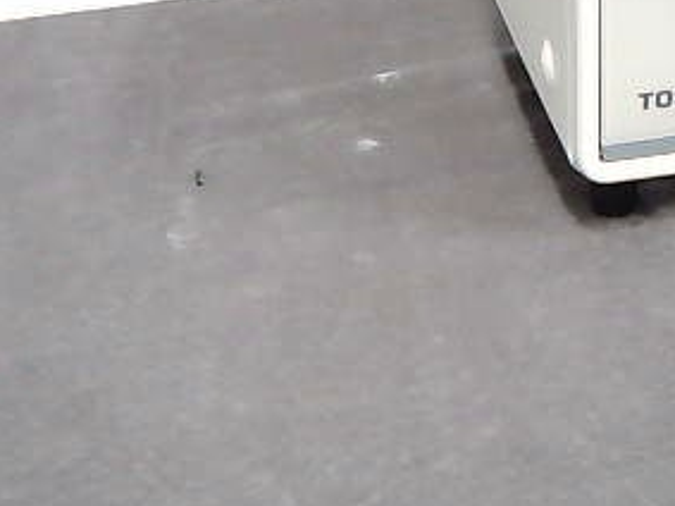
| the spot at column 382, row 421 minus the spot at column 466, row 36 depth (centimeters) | -26.5 |
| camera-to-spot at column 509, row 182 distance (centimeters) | 43.9 |
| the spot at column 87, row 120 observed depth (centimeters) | 54.8 |
